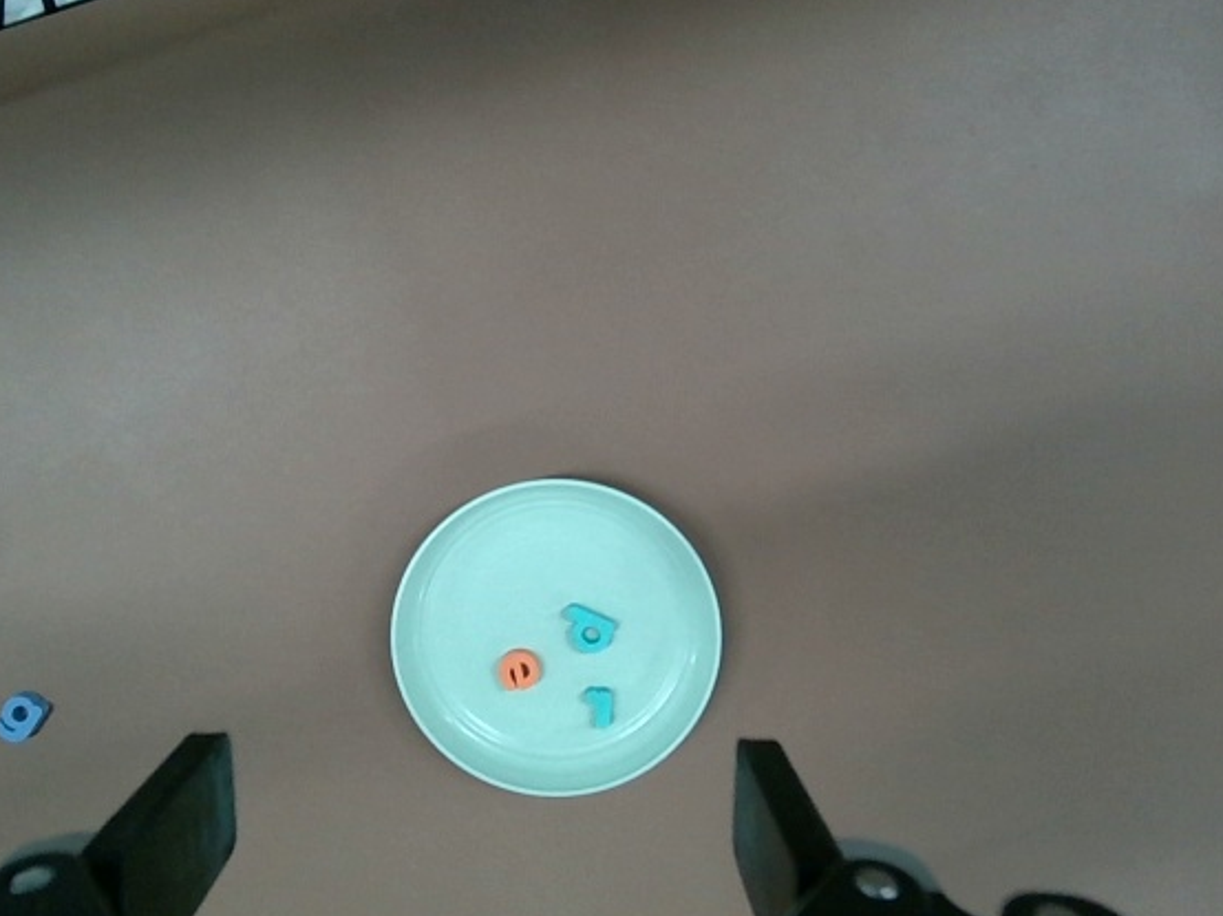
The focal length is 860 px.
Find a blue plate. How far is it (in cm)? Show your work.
Pixel: (570, 574)
Edge pixels: (442, 524), (670, 752)
Size in the image = sqrt((670 - 442)^2 + (752 - 524)^2) = 322 px
True size ≈ 19.8 cm
Depth = focal length * true size / size in the image = 860 * 19.8 / 322 = 52.9 cm
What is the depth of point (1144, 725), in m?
0.534
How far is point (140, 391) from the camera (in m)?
0.525
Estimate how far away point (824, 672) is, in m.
0.536
